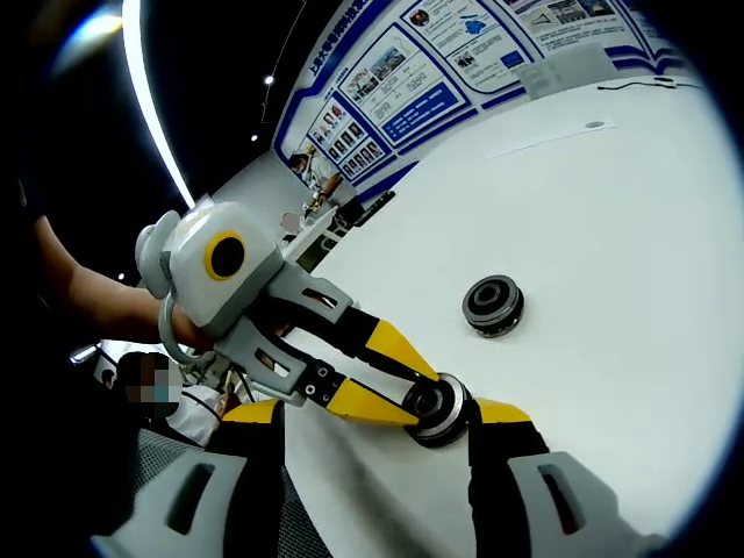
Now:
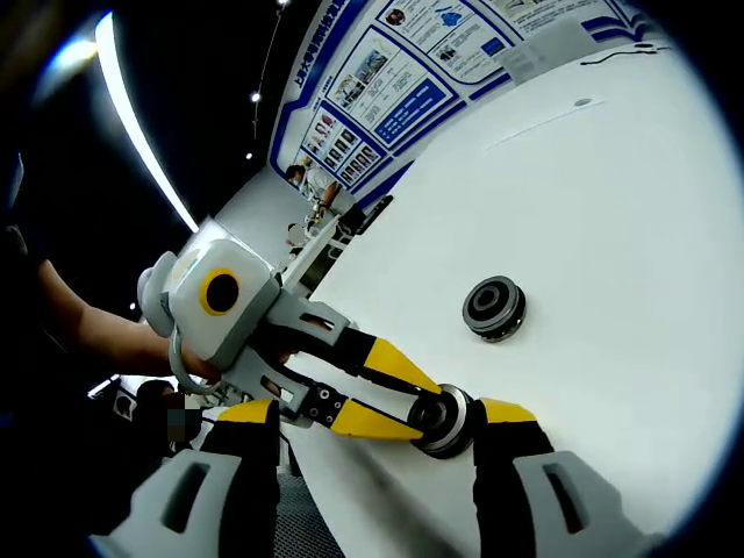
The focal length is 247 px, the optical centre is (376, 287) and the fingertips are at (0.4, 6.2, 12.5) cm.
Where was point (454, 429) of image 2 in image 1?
[449, 417]
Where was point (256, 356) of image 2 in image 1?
[252, 327]
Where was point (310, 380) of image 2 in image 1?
[309, 357]
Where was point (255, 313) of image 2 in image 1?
[256, 282]
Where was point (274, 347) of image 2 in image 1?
[272, 320]
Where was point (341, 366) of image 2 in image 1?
[338, 346]
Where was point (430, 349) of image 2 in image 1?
[426, 339]
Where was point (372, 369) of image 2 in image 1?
[373, 350]
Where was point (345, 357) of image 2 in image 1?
[346, 337]
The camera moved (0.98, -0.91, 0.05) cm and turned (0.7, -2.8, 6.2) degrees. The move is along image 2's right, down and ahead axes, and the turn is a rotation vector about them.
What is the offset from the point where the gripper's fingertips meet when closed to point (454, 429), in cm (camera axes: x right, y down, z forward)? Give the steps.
In image 1: (449, 417)
Lens distortion: significant, but it mostly cancels in the depth
With the camera's turn undone = (449, 417) rotated by (-0.7, 2.8, -6.2) degrees = (477, 414)
Parallax in x = 477 - 454 = 23 px
Pixels from centre = 477 - 376 = 101 px
Depth = (focal length × move right - pixels from centre × move ahead) / parallax = (247 × 0.98 - 101 × 0.05) / 23 = (242.06 - 5.05) / 23 = 237.01 / 23 = 10.3 cm
Right of the camera ≈ 3.8 cm
Down from the camera ≈ 7.0 cm
From the fingertips = (right, down, depth) - fingertips = (3.8, 7.0, 10.3) - (0.4, 6.2, 12.5) = (3.4, 0.8, -2.2) cm
Between the fingers? maybe
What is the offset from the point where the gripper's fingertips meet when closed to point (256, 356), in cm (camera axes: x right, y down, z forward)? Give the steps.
In image 1: (252, 327)
Lens distortion: too large to triangulate
Estimated depth ≈ 14.1 cm
Right of the camera ≈ -7.8 cm
Down from the camera ≈ 4.4 cm
From the fingertips = (right, down, depth) - fingertips = (-7.8, 4.4, 14.1) - (0.4, 6.2, 12.5) = (-8.2, -1.8, 1.6) cm
Between the fingers? no
